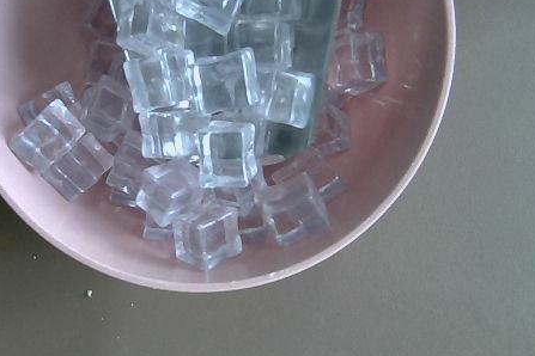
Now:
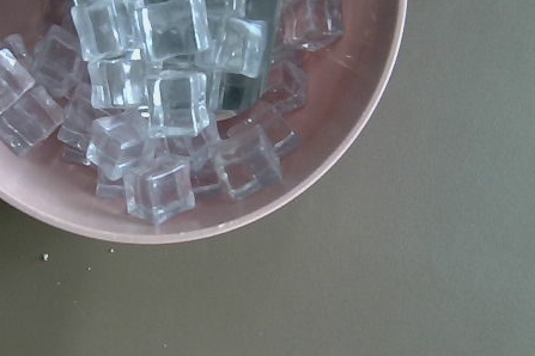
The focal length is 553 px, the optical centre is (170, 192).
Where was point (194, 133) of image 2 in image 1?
[244, 183]
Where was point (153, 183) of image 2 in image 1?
[203, 231]
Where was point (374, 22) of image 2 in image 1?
[419, 71]
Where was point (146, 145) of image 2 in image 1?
[195, 192]
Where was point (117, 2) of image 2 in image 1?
[169, 57]
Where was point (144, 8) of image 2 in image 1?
[195, 65]
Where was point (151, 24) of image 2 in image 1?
[202, 79]
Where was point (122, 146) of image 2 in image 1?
[172, 195]
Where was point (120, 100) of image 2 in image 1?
[171, 152]
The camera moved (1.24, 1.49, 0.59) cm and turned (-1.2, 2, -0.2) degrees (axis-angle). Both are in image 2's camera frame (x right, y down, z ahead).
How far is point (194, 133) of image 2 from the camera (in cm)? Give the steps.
Match in image 1: (244, 183)
Lens distortion: small
Corrected for the turn = (244, 183) rotated by (1.2, -2, 0.2) degrees = (225, 172)
Disparity in y = 172 − 133 = 39 px
Pixels from centre = 172 − 192 = -20 px
Depth = (focal length × move down − pixels from centre × move ahead) ÷ disparity = (553 × 1.49 − (-20) × 0.59) ÷ 39 = (823.97 − (-11.8)) ÷ 39 = 835.77 ÷ 39 = 21.4 cm
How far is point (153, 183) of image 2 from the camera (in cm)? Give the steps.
Match in image 1: (203, 231)
Lens distortion: small
Corrected for the turn = (203, 231) rotated by (1.2, -2, 0.2) degrees = (184, 219)
Disparity in y = 219 − 183 = 36 px
Pixels from centre = 219 − 192 = 27 px
Depth = (focal length × move down − pixels from centre × move ahead) ÷ disparity = (553 × 1.49 − 27 × 0.59) ÷ 36 = (823.97 − 15.93) ÷ 36 = 808.04 ÷ 36 = 22.4 cm
